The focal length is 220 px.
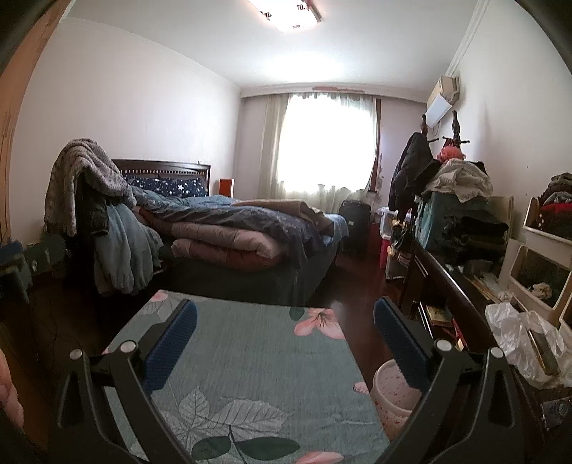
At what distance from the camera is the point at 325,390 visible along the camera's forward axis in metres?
0.35

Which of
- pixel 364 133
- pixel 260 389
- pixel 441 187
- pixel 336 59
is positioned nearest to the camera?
pixel 260 389

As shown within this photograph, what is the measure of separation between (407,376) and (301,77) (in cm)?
371.0

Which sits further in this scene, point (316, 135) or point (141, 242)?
point (316, 135)

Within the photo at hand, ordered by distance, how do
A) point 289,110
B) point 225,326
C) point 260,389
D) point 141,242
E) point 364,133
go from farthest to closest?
point 289,110, point 364,133, point 141,242, point 225,326, point 260,389

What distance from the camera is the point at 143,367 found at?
58mm

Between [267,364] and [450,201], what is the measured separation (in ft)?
3.75

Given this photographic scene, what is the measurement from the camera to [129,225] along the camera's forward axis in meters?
0.78

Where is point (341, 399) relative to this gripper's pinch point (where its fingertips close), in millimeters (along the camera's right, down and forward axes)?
(101, 272, 197)

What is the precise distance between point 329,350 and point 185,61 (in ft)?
11.30

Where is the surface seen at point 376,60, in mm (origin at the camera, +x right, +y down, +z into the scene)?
(1069, -2137, 1843)

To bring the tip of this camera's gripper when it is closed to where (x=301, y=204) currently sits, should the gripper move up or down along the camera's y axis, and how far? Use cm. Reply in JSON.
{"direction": "up", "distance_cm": 18.5}

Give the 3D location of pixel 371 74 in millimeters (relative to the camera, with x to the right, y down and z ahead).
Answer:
(1150, -2236, 2252)

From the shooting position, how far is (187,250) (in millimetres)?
953

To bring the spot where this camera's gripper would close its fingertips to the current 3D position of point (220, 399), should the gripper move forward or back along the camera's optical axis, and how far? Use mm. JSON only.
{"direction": "forward", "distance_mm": 173}

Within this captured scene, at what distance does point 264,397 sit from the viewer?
1.067 feet

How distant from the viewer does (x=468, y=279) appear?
63.8 cm

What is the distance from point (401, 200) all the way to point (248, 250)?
1.38m

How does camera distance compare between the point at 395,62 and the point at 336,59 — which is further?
the point at 336,59

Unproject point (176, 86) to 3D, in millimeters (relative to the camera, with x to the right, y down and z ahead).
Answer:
(-1459, -1980, 2110)

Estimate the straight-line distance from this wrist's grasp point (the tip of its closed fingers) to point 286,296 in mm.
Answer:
850

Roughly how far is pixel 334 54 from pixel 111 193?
272.8cm

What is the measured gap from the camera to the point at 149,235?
0.88 metres

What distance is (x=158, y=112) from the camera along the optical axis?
2.03 metres

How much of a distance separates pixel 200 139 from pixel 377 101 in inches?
108.63

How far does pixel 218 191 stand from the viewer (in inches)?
137.18

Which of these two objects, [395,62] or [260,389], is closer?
[260,389]
